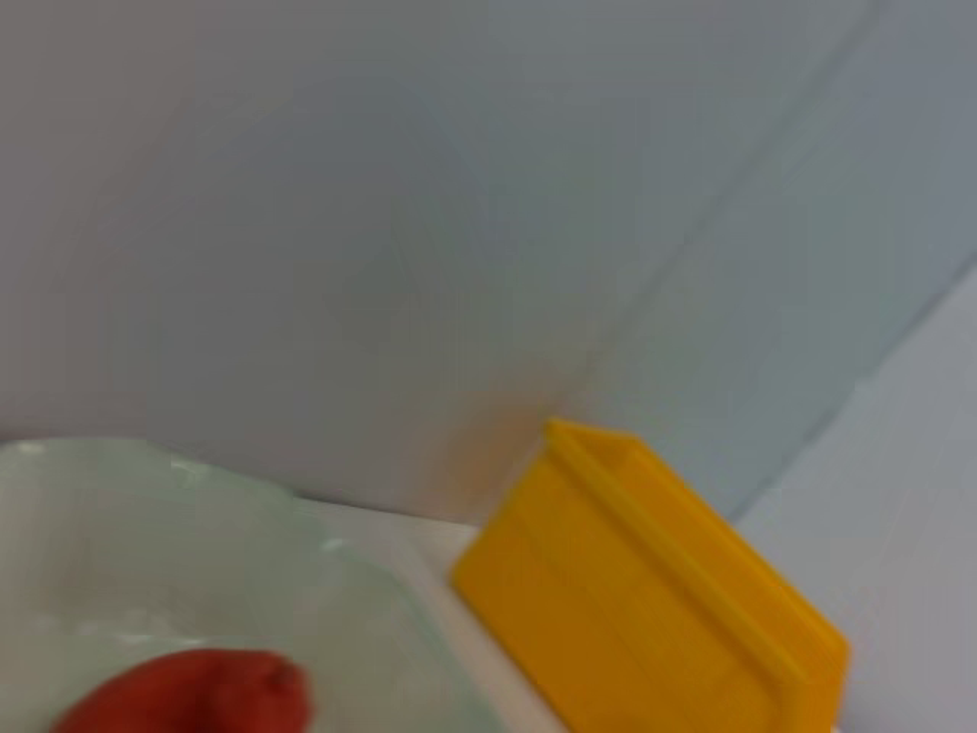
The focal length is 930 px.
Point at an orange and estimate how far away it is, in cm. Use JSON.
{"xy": [183, 697], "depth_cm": 27.3}
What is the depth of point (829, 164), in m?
0.625
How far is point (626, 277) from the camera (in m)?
0.573
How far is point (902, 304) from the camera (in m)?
0.847
